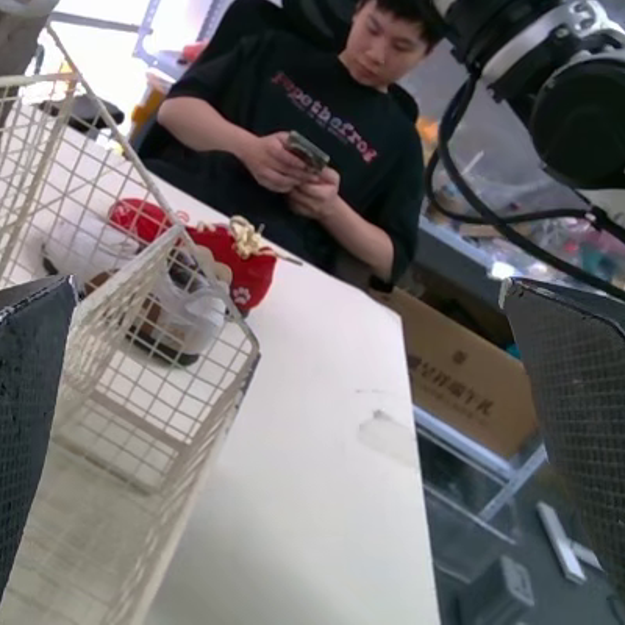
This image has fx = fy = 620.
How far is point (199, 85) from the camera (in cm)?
123.6
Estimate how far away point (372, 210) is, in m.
1.21
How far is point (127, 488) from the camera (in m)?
0.34
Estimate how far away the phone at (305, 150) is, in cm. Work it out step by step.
Actual size ≈ 6.9 cm
Edge pixels: (289, 136), (324, 167)
Apparent size = √((324 − 289)² + (167 − 136)²) = 47 px
Distance = focal length × actual size / apparent size = 620 × 6.9 / 47 = 91.0 cm
